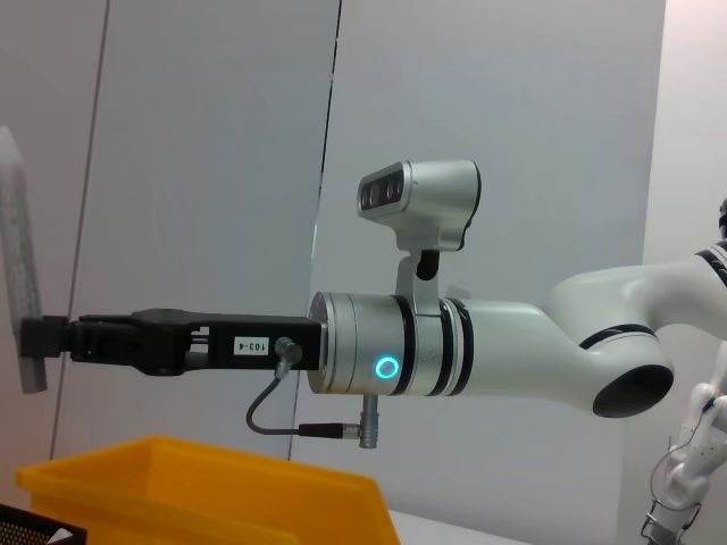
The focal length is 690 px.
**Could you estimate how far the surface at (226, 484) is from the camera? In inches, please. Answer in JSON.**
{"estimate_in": 20.1}

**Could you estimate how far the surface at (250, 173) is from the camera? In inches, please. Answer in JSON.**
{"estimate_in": 29.8}

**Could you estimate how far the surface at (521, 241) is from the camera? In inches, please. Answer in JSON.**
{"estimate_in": 32.5}

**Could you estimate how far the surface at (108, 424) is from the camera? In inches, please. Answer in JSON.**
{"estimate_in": 23.1}

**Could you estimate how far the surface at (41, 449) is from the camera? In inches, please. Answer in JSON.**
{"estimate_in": 20.6}

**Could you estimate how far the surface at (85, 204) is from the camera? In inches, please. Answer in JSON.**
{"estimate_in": 21.4}

